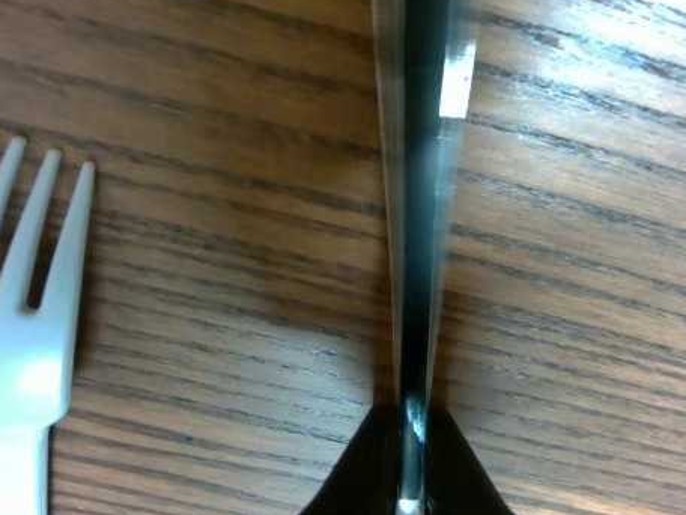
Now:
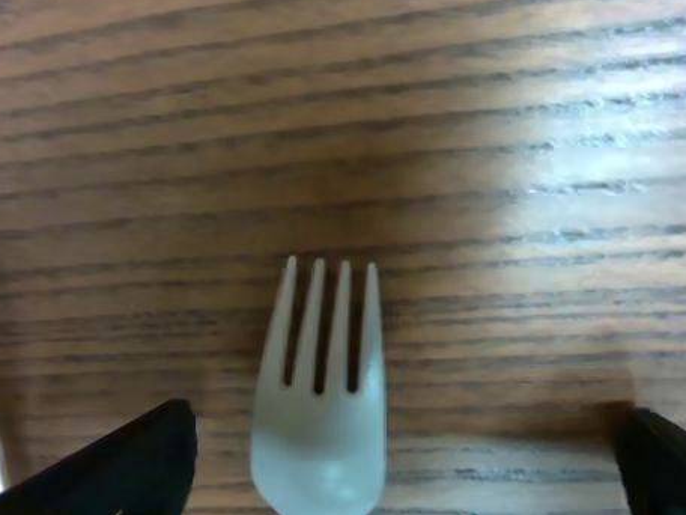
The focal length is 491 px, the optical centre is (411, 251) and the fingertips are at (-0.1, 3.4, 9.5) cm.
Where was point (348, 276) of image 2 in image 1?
[51, 170]
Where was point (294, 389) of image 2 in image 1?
out of view
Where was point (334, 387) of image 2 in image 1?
[6, 299]
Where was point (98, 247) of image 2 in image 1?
out of view
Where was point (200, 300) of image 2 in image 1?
out of view
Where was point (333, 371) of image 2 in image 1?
[8, 281]
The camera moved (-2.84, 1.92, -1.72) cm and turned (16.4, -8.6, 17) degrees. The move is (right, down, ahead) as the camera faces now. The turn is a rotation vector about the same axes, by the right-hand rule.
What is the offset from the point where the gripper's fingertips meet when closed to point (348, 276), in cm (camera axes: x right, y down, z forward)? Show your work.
Match in image 1: (51, 170)
Lens distortion: small
With the camera's turn undone = (51, 170) rotated by (-16.4, 8.6, -17) degrees = (159, 402)
Parallax in x = 159 - 348 = -189 px
Pixels from centre = 159 - 411 = -252 px
Depth = (focal length * move right - pixels from centre * move ahead) / parallax = (491 * (-2.84) - (-252) * (-1.72)) / (-189) = (-1394.44 - 433.44) / (-189) = -1827.88 / (-189) = 9.7 cm
Right of the camera = (x - centre x) * depth / focal length = (348 - 411) * 9.7 / 491 = -1.2 cm
Down from the camera = (y - centre y) * depth / focal length = (276 - 251) * 9.7 / 491 = 0.5 cm
Offset = (right, down, depth) - fingertips = (-1.2, 0.5, 9.7) - (-0.1, 3.4, 9.5) = (-1.1, -2.9, 0.2) cm
Would closing now pinch that exact spot? no
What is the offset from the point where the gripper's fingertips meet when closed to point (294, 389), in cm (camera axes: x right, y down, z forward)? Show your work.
Match in image 1: out of view, so can't triangulate
Depth: about 9.3 cm
Right of the camera = (x - centre x) * depth / focal length = (294 - 411) * 9.3 / 491 = -2.2 cm
Down from the camera = (y - centre y) * depth / focal length = (389 - 251) * 9.3 / 491 = 2.6 cm
Offset = (right, down, depth) - fingertips = (-2.2, 2.6, 9.3) - (-0.1, 3.4, 9.5) = (-2.1, -0.8, -0.2) cm
Would closing now pinch that exact spot? maybe
